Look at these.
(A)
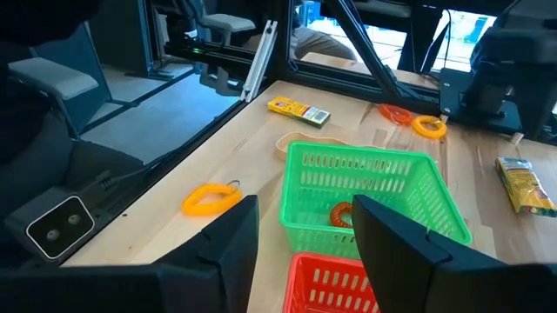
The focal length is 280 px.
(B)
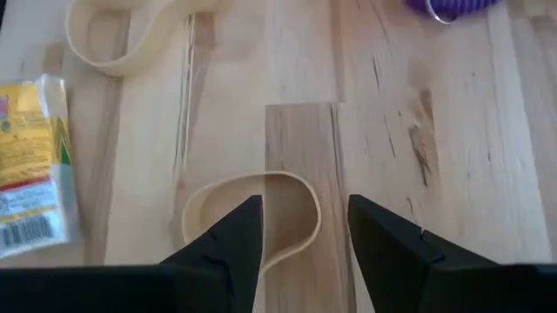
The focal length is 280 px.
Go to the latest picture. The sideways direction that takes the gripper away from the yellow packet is right.
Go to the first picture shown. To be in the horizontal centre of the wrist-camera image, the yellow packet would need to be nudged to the left.
